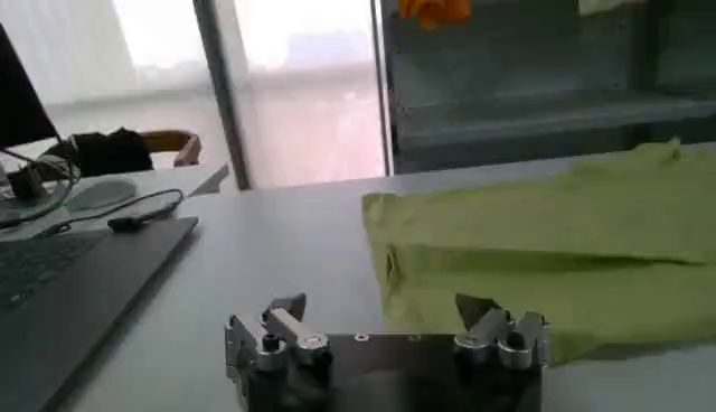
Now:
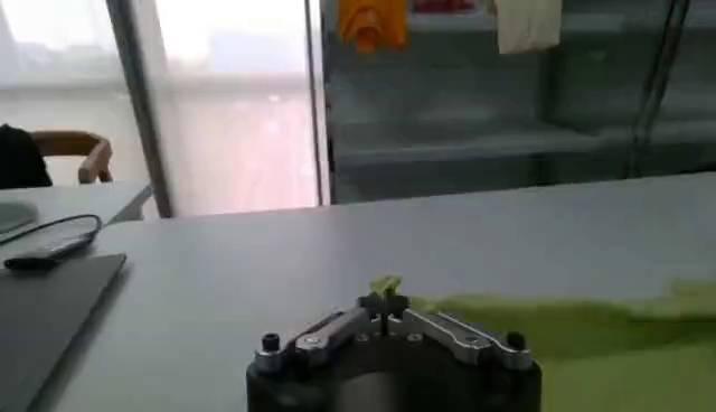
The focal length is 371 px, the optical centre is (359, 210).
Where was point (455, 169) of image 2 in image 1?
[533, 150]
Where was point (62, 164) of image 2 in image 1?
[161, 156]
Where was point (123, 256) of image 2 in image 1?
[195, 219]
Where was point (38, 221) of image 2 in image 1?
[136, 195]
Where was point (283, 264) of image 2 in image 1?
[333, 226]
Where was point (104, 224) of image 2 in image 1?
[186, 196]
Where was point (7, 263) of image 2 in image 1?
[109, 223]
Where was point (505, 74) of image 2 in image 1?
[591, 41]
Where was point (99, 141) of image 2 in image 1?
[190, 137]
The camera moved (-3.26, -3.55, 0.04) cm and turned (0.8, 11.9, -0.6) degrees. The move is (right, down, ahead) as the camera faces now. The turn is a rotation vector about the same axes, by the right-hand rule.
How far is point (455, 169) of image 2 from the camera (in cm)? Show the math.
In image 1: (533, 150)
Lens distortion: small
Without the rotation = (533, 150) rotated by (-0.8, -11.9, 0.6) degrees = (446, 161)
Disparity in x = 446 - 455 = -9 px, too small to triangulate
Depth by eye ≈ 153.1 cm
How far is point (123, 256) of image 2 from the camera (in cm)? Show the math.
In image 1: (195, 219)
Lens distortion: small
Without the rotation = (195, 219) rotated by (-0.8, -11.9, 0.6) degrees = (92, 223)
Disparity in y = 223 - 256 = -33 px
Pixels from centre = 223 - 210 = 13 px
Depth = (focal length · move down - pixels from centre · move ahead) / disparity = (371 · (-3.55) - 13 · 0.04) / (-33) = (-1317.05 - 0.52) / (-33) = -1317.57 / (-33) = 39.9 cm
